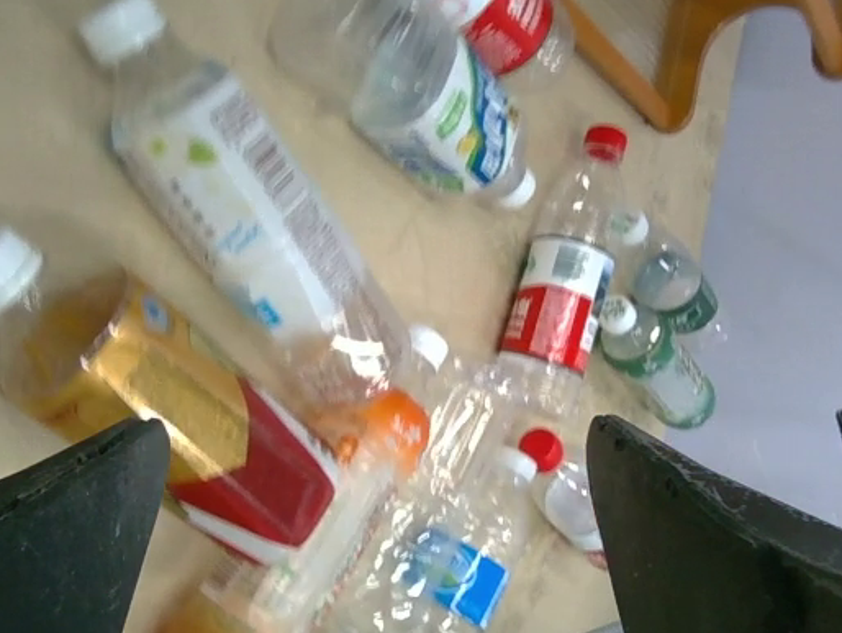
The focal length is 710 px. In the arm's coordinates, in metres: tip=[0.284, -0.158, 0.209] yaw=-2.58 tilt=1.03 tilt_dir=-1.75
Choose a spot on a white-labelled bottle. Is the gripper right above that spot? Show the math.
White-labelled bottle: pixel (367, 46)
Where the gripper would land: (62, 330)
Error right in the picture ≈ 0.144 m
Error up in the picture ≈ 0.118 m
Picture right, in the arm's axes = (cos(yaw), sin(yaw)) = (cos(-2.58), sin(-2.58)) = (-0.846, -0.533)
Picture up, in the arm's axes = (-sin(yaw), cos(yaw)) = (0.533, -0.846)
Move = error right × picture right + error up × picture up = 0.144 × (-0.846, -0.533) + 0.118 × (0.533, -0.846) = (-0.059, -0.177) m
Target = tip + move = (0.284, -0.158) + (-0.059, -0.177) = (0.225, -0.335) m
Distance to move = √((-0.059)² + (-0.177)²) = 0.187 m
Lined up (within 0.02 m)? 0.187 ≥ 0.02, so no
